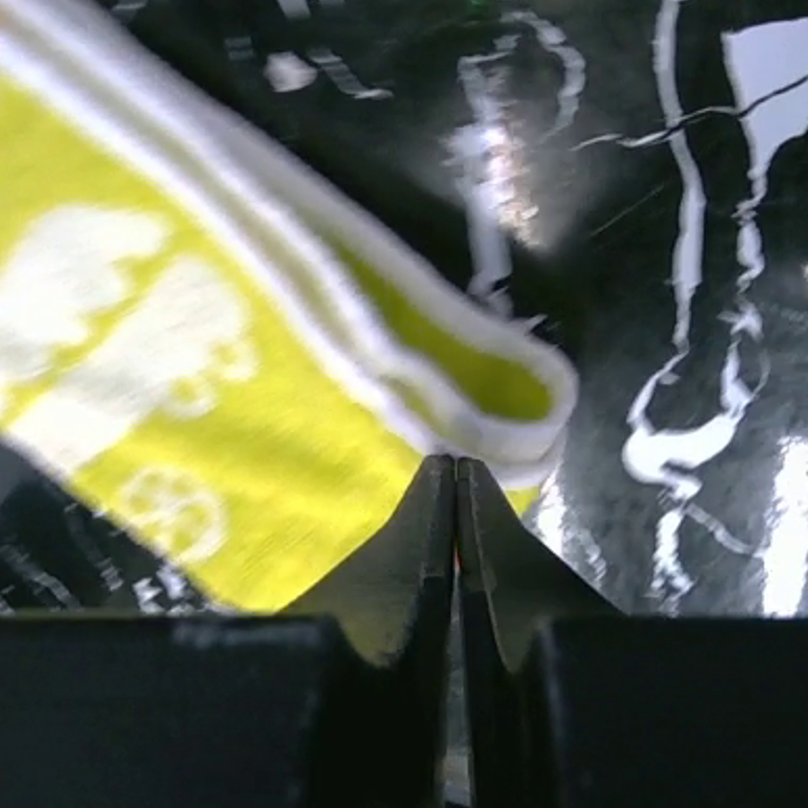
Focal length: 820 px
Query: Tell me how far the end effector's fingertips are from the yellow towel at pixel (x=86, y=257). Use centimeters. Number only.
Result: 9.1
